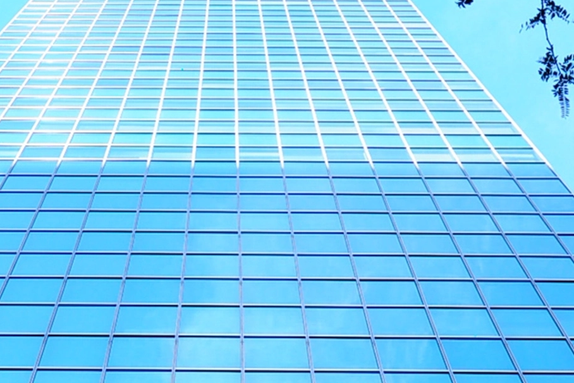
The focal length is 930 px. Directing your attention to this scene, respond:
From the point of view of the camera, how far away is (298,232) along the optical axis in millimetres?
29797

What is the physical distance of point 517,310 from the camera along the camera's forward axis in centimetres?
2556

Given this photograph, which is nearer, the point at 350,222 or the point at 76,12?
the point at 350,222

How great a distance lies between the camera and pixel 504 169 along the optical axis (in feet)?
114

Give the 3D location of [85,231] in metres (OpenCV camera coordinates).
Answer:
(-6.49, 1.27, 29.56)

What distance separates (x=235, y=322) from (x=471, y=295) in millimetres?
6771

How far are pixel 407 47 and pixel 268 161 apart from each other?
17635 millimetres

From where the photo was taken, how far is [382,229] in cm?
3019

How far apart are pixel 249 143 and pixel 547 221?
11.7 m

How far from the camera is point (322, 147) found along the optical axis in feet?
119

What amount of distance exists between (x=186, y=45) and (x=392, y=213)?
70.9ft

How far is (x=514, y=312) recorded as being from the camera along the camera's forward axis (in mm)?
25453

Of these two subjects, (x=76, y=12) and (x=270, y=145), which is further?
(x=76, y=12)

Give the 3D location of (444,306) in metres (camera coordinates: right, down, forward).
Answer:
(4.30, 3.16, 25.63)

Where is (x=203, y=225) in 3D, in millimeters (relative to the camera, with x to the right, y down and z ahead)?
(-2740, 1090, 30204)

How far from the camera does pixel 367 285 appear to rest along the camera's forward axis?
26.8 metres

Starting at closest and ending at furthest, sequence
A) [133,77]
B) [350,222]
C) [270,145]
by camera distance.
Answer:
[350,222] → [270,145] → [133,77]

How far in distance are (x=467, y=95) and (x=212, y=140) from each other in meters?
12.6

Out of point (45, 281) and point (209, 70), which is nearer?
point (45, 281)

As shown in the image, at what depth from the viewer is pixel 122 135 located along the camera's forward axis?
36768 millimetres

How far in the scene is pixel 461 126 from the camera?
3876cm

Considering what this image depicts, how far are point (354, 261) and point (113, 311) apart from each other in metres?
7.53

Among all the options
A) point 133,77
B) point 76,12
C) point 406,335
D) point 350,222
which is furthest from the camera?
point 76,12
